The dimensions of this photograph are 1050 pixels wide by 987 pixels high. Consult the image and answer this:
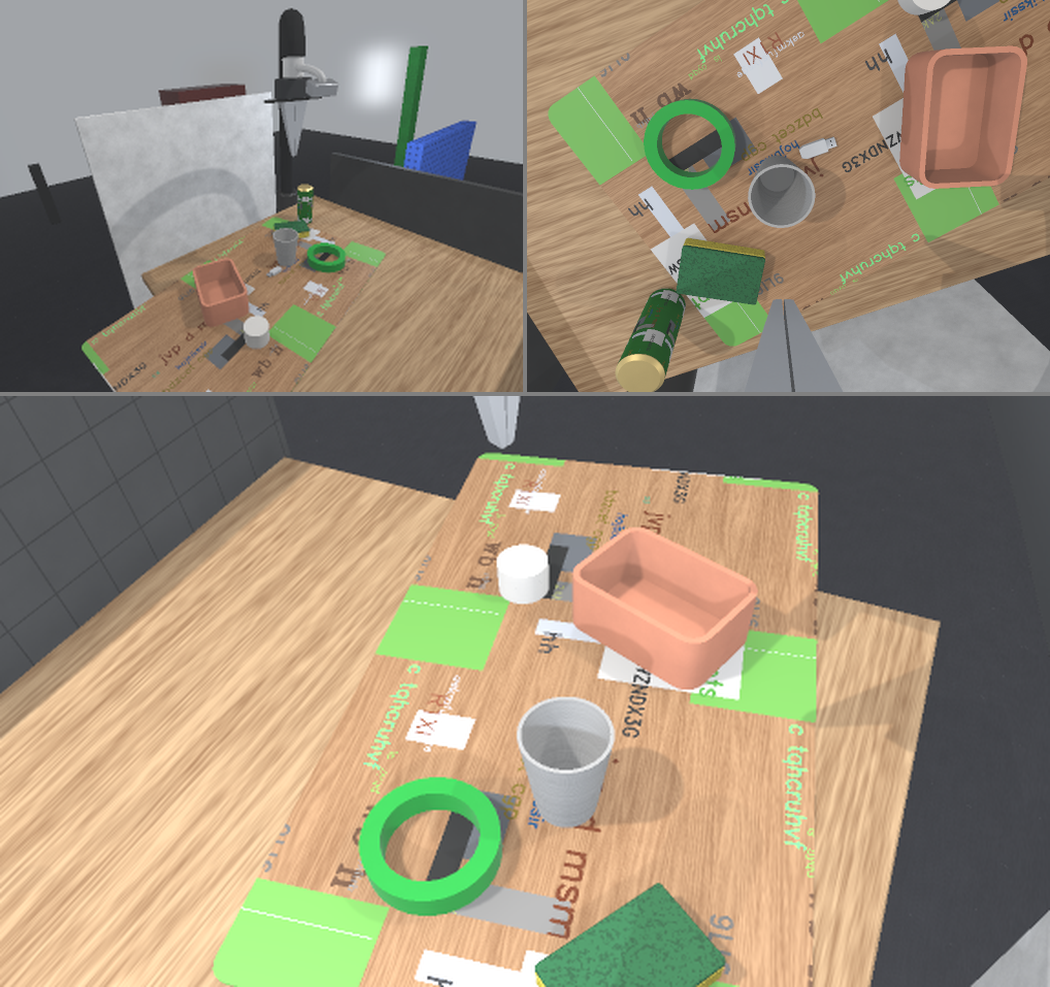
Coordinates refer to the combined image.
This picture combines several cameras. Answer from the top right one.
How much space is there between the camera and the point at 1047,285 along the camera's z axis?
5.413 ft

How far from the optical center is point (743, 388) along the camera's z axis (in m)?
0.861

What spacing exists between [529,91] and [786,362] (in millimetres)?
459

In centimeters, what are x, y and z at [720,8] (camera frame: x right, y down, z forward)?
(-7.7, -21.2, 40.6)

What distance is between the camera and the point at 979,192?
19.92 inches

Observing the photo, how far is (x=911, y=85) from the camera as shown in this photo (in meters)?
0.432

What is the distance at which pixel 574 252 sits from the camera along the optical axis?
0.487 m

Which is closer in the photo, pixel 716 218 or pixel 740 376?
pixel 716 218

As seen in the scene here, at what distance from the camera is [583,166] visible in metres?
0.451

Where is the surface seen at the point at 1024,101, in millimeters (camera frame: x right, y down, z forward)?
(288, -116, 472)

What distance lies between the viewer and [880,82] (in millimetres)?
448

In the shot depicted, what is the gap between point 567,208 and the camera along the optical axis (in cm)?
46.6

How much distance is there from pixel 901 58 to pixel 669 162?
0.305 meters

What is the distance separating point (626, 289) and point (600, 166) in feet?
0.583

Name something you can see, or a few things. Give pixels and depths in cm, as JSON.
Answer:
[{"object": "bin", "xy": [961, 115], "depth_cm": 46.7}, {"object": "sponge", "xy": [720, 271], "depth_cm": 48.1}, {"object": "can", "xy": [652, 342], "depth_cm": 41.2}, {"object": "plug", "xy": [817, 147], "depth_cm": 45.8}, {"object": "cup", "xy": [781, 193], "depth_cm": 47.1}]

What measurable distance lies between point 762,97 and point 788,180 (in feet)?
0.357
